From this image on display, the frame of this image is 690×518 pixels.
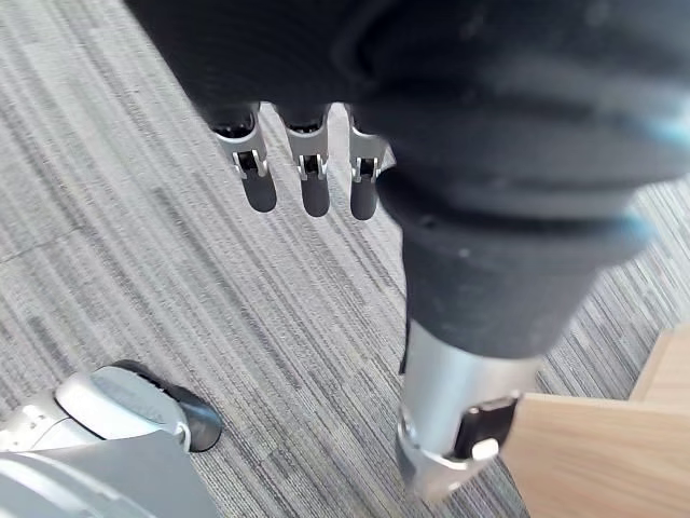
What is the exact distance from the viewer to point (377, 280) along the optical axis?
701 millimetres

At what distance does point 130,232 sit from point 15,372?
0.24 m

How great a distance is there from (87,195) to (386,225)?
0.55 m

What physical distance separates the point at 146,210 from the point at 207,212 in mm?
94

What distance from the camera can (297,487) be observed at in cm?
54.1

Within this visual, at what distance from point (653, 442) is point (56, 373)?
78.9 centimetres

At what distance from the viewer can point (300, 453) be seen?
556mm

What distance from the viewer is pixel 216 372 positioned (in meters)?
0.53

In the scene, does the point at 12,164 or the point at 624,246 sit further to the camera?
the point at 12,164

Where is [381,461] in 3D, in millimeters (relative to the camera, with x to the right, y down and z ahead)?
(49, 357, 609)

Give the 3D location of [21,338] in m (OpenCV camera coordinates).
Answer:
(-0.459, 0.096, 0.447)

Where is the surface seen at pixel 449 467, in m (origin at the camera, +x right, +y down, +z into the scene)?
(0.021, 0.045, 0.074)

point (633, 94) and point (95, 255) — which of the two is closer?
point (633, 94)

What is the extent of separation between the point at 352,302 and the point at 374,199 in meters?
0.52

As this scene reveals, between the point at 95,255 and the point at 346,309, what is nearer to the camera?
the point at 95,255

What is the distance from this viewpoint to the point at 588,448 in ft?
1.59

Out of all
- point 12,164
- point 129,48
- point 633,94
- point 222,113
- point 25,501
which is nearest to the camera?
point 633,94

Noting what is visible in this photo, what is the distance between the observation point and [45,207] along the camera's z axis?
0.49m

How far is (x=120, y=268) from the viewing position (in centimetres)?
51.5

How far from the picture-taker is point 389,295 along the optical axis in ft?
2.31

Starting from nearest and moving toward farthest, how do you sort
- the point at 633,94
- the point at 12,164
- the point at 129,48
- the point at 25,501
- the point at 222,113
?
the point at 633,94
the point at 222,113
the point at 25,501
the point at 12,164
the point at 129,48

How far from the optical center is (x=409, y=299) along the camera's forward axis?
6.3 cm

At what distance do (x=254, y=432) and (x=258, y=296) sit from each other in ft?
0.74
